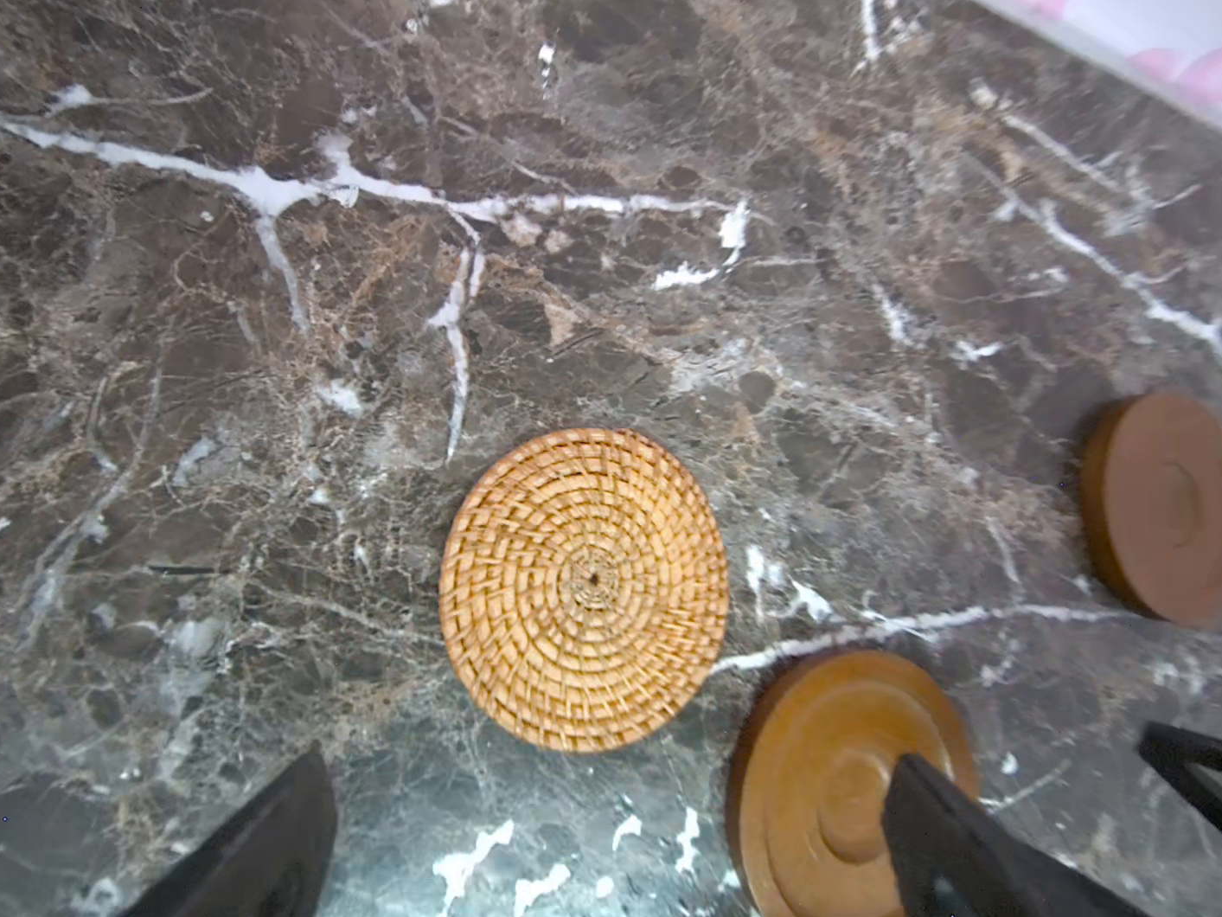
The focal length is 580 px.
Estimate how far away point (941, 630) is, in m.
0.253
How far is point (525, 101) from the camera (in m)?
0.222
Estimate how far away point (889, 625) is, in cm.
24.6
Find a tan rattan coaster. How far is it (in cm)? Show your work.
Location: (583, 561)
Edges: (440, 590), (727, 590)
Apparent span = 727 - 440 = 287 px
Actual span ≈ 10.4 cm
Distance from the camera = focal length * actual span / apparent span = 580 * 10.4 / 287 = 21.0 cm
